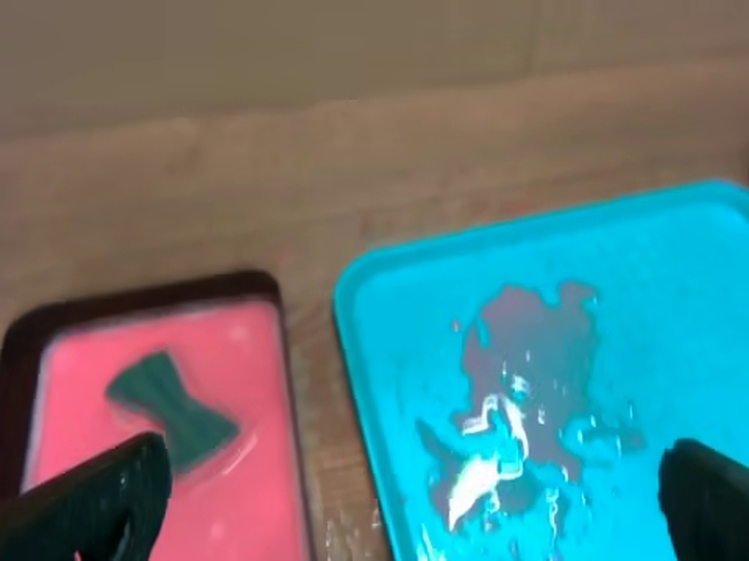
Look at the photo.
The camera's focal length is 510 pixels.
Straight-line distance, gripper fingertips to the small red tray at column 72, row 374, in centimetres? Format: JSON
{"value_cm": 36.2}
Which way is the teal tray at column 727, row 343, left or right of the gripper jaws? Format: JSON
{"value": "right"}
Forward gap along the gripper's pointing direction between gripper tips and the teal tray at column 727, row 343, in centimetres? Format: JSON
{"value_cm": 27.1}
